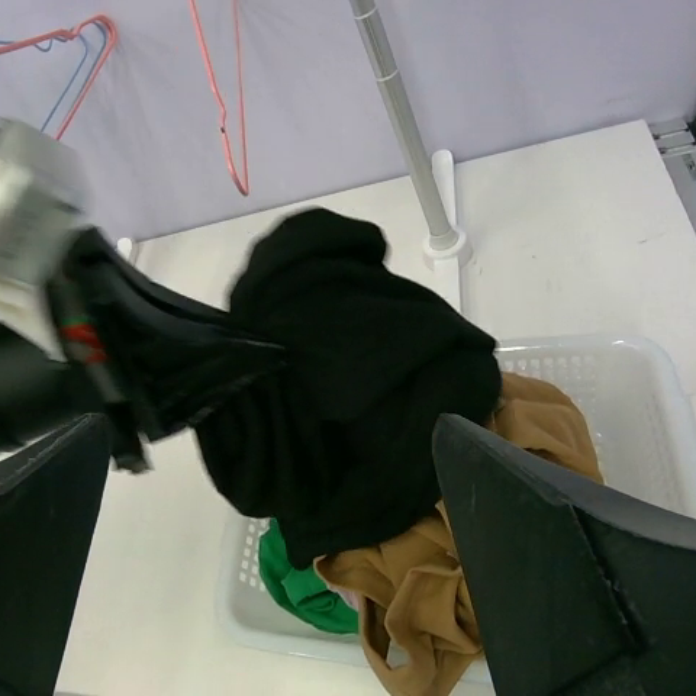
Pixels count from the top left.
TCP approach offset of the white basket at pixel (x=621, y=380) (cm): 20
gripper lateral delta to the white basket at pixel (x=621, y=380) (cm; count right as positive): 28
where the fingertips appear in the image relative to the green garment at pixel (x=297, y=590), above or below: above
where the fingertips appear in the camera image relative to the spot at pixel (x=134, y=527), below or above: above
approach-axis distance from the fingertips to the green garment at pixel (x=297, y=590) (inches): 3
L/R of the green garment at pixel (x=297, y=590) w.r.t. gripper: right
